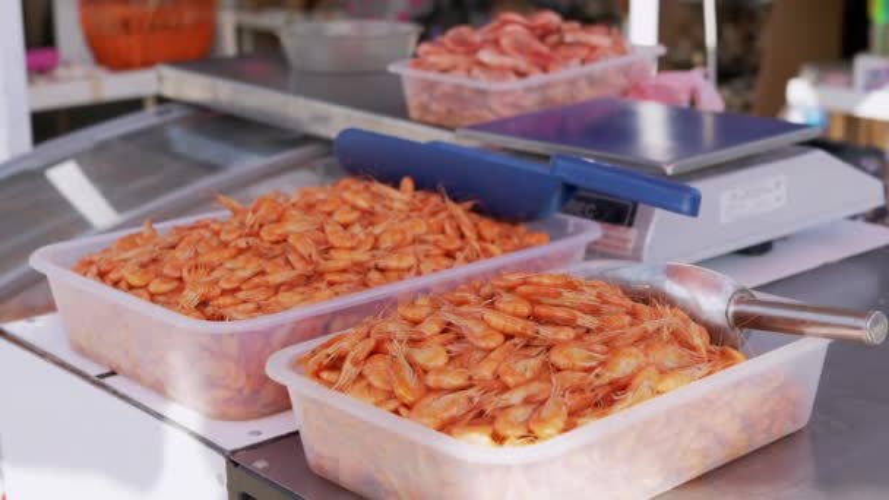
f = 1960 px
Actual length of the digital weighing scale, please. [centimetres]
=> Around 35 cm.
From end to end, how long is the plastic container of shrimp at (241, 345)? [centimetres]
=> Around 37 cm.
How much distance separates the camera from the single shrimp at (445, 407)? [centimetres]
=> Around 116 cm.
